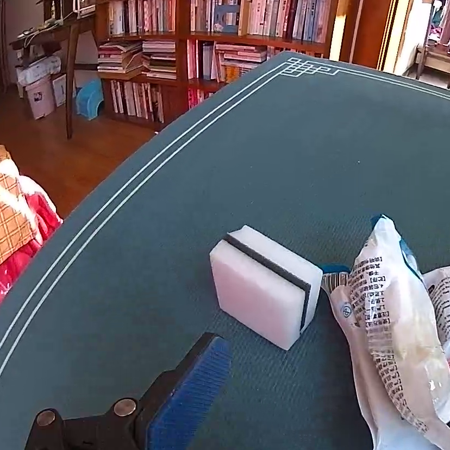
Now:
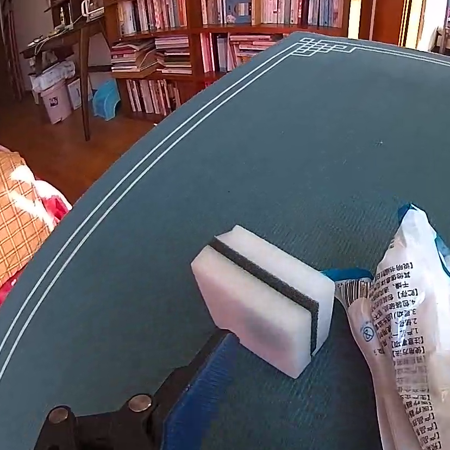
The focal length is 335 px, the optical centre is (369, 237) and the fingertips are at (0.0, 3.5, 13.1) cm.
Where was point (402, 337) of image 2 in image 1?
[373, 312]
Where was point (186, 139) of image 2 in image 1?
[186, 149]
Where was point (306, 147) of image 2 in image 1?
[293, 163]
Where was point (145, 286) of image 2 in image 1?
[152, 279]
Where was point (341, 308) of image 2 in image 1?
[325, 294]
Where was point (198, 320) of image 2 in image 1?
[201, 308]
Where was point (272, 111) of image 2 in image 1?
[263, 128]
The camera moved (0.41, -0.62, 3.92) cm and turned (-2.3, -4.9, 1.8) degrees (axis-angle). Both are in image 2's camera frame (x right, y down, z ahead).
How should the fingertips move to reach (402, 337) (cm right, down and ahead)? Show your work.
Match in image 1: (373, 312)
Lens distortion: small
Without the rotation = (373, 312) rotated by (2.3, 4.9, -1.8) degrees = (404, 298)
Shift in y = 298 - 337 = -39 px
Pixels from centre = 298 - 237 = 61 px
Depth = (focal length · move down - pixels from centre · move ahead) / shift = (335 · (-0.62) - 61 · 3.92) / (-39) = (-207.7 - 239.12) / (-39) = -446.82 / (-39) = 11.5 cm
Right of the camera ≈ 1.2 cm
Down from the camera ≈ 3.6 cm
From the fingertips = (right, down, depth) - fingertips = (1.2, 3.6, 11.5) - (0.0, 3.5, 13.1) = (1.2, 0.1, -1.6) cm
Between the fingers? yes
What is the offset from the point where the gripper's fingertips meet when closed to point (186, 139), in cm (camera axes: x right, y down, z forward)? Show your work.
Match in image 1: (186, 149)
Lens distortion: large, but it mostly cancels out here
Without the rotation = (186, 149) rotated by (2.3, 4.9, -1.8) degrees = (217, 144)
Shift in x = 217 - 186 = 31 px
Pixels from centre = 217 - 369 = -152 px
Depth = (focal length · move right - pixels from centre · move ahead) / shift = (335 · 0.41 - (-152) · 3.92) / 31 = (137.35 - (-595.84)) / 31 = 733.19 / 31 = 23.7 cm
Right of the camera ≈ -15.0 cm
Down from the camera ≈ -8.0 cm
From the fingertips = (right, down, depth) - fingertips = (-15.0, -8.0, 23.7) - (0.0, 3.5, 13.1) = (-15.0, -11.5, 10.6) cm
Between the fingers? no
